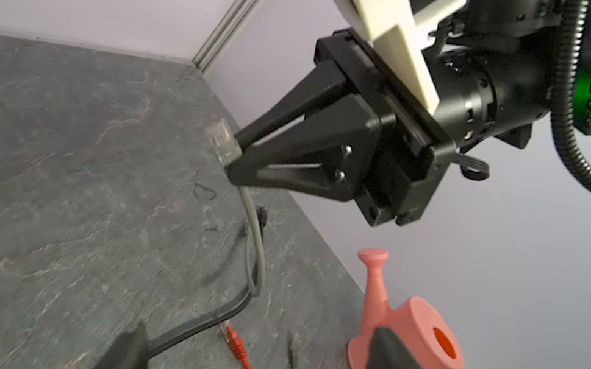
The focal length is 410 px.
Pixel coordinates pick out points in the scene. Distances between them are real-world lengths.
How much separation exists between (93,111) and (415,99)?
479 millimetres

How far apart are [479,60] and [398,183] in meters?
0.09

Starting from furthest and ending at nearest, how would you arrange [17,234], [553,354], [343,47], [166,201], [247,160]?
[553,354] → [166,201] → [17,234] → [343,47] → [247,160]

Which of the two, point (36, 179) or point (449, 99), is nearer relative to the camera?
point (449, 99)

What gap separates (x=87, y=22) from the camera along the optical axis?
0.62 meters

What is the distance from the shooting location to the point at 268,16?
871mm

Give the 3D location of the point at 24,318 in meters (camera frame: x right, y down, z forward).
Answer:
(-0.225, 0.103, 0.335)

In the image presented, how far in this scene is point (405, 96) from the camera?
21.8 cm

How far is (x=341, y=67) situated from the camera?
0.23 metres

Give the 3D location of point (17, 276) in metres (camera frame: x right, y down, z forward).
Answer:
(-0.244, 0.075, 0.349)

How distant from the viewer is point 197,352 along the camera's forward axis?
446 mm

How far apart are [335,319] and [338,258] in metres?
0.14

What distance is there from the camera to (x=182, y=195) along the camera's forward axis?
57.9 cm

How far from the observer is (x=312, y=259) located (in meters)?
0.73

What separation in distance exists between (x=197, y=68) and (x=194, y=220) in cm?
48.0

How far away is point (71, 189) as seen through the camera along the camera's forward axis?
1.447 ft

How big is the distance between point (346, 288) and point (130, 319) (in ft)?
1.40

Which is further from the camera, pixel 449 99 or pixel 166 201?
pixel 166 201

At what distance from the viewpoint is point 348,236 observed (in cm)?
83.1

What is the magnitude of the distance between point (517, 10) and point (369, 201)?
0.12m

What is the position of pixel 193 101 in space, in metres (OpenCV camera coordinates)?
(-0.200, -0.152, 0.769)

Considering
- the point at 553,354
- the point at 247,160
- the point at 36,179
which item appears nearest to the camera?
the point at 247,160
